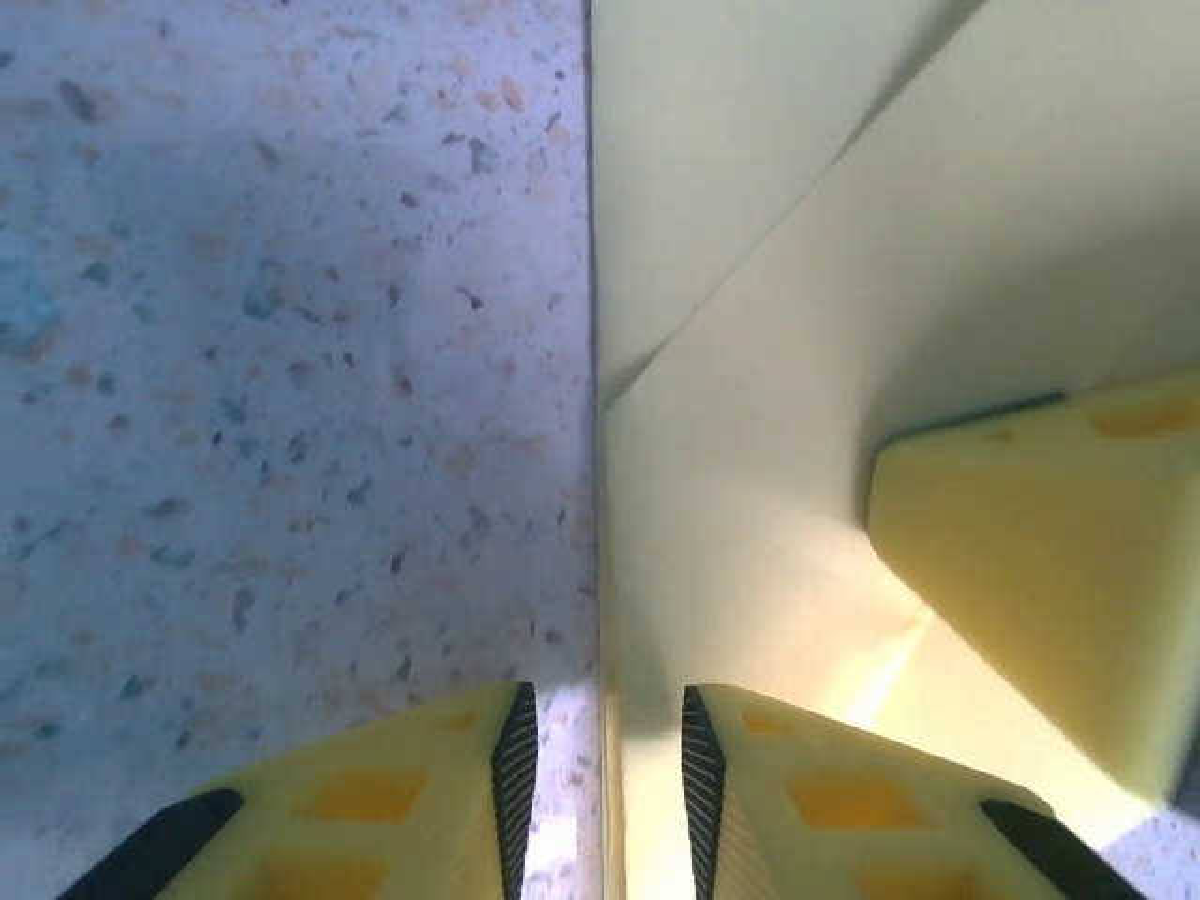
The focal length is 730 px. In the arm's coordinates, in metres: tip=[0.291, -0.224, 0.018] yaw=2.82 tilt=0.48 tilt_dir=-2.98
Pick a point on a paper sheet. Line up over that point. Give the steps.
Paper sheet: pixel (994, 252)
Spot straight below the gripper: (582, 680)
Error right in the picture ≈ 0.068 m
Error up in the picture ≈ 0.058 m
Picture right, in the arm's axes = (cos(yaw), sin(yaw)) = (cos(2.82), sin(2.82)) = (-0.949, 0.316)
Picture up, in the arm's axes = (-sin(yaw), cos(yaw)) = (-0.316, -0.949)
Move = error right · picture right + error up · picture up = 0.068 · (-0.949, 0.316) + 0.058 · (-0.316, -0.949) = (-0.083, -0.034) m
Target = tip + move = (0.291, -0.224) + (-0.083, -0.034) = (0.208, -0.258) m
Distance to move = √((-0.083)² + (-0.034)²) = 0.090 m
Lined up already (within 0.02 m)? 0.090 ≥ 0.02, so no
